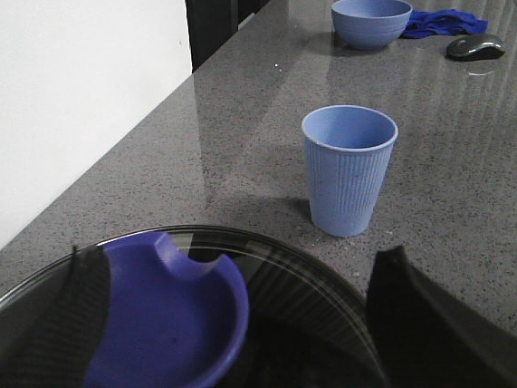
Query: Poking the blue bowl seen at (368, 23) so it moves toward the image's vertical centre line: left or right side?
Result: Right
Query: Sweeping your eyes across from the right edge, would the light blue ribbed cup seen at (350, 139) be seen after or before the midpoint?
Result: Before
